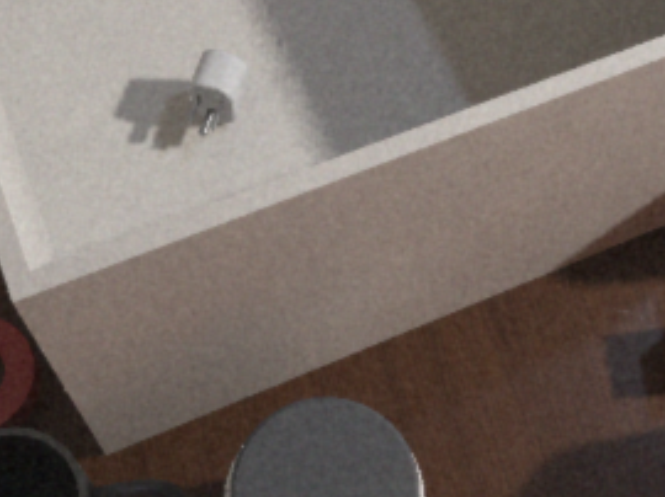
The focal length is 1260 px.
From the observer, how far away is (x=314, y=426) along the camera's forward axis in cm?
49.3

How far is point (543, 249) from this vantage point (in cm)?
61.7

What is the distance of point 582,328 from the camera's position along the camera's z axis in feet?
2.128

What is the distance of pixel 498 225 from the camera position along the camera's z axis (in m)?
0.553

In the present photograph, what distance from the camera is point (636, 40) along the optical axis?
71.0 centimetres

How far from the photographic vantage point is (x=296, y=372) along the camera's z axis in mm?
630

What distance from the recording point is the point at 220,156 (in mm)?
677

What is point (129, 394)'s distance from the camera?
552mm
